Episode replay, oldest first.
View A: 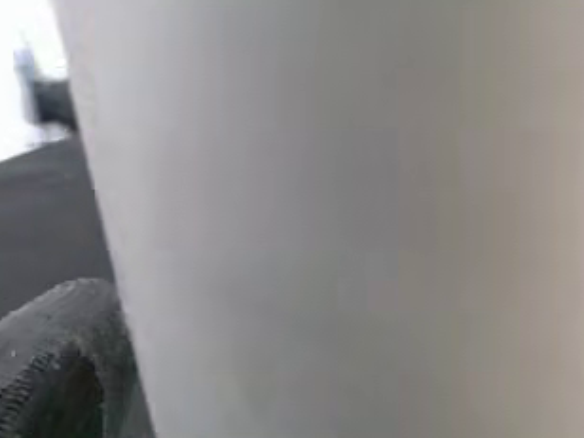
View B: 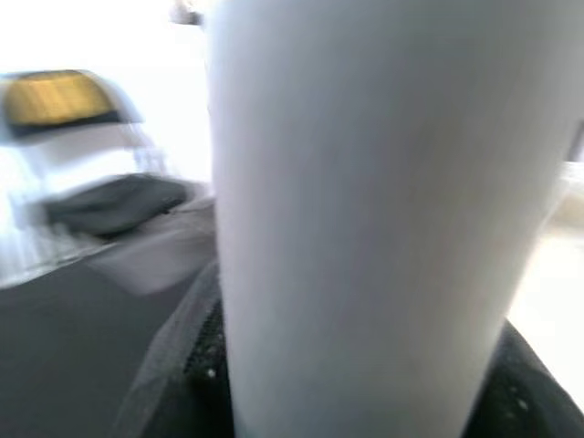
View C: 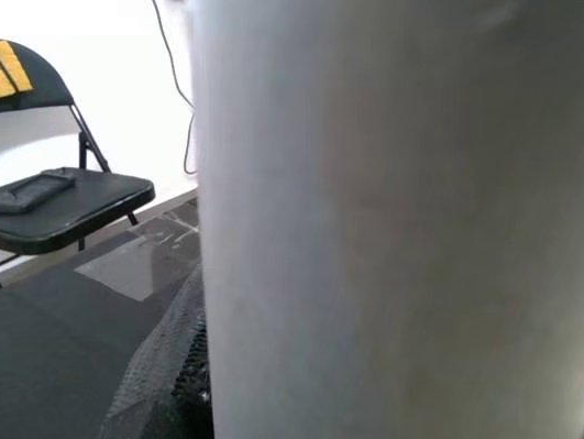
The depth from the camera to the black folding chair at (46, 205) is ninety-nine centimetres.
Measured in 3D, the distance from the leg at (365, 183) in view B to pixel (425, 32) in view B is two centimetres.
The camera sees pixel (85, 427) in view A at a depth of eight centimetres.
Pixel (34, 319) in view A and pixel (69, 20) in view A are three centimetres apart.
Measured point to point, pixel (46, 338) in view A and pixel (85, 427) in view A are one centimetre apart.
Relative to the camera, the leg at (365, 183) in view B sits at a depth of five centimetres.
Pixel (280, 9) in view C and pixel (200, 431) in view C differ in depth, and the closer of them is pixel (280, 9) in view C.
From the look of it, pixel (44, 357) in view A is seven centimetres from the camera.
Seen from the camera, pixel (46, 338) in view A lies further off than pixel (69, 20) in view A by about two centimetres.
